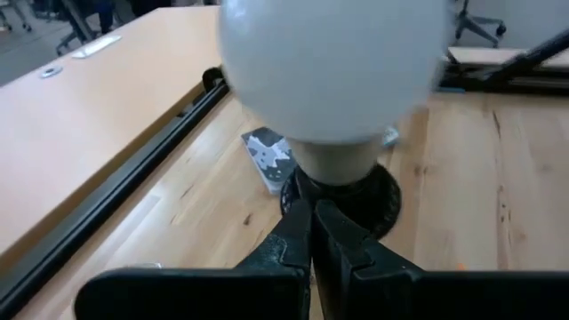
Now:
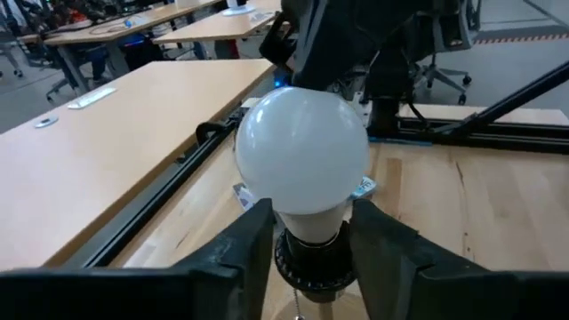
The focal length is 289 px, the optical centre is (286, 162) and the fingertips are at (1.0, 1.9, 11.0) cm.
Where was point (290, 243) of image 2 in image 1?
[300, 184]
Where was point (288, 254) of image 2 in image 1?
[296, 197]
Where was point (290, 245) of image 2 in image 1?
[300, 187]
